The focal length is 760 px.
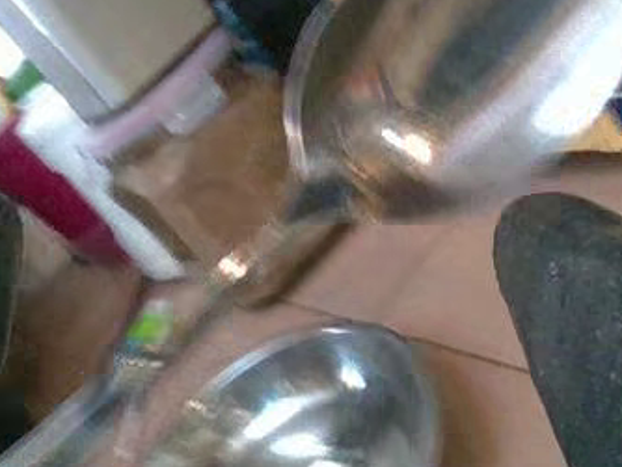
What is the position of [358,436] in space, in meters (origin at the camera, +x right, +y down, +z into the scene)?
(0.019, 0.086, 0.330)

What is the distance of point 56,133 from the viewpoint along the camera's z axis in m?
0.538

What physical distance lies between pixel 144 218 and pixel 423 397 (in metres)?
0.251

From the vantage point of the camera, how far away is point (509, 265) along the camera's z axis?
0.100 metres

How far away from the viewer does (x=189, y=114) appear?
0.424 m

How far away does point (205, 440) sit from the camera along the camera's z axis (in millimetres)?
374

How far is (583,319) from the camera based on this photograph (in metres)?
0.082

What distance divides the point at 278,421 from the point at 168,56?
0.228 meters

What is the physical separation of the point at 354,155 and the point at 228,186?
1.050ft

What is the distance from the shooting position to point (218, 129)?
0.432 meters

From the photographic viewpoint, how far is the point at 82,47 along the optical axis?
42.5 cm

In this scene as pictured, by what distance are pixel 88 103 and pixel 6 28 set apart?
6.9cm

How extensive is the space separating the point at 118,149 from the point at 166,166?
0.037 meters

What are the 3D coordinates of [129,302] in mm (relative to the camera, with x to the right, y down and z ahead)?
(-158, 59, 636)

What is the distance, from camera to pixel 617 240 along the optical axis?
0.081 metres

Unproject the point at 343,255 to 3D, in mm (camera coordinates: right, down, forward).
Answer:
(18, 13, 467)

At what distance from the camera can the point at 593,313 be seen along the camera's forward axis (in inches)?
3.15

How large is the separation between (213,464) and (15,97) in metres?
0.346
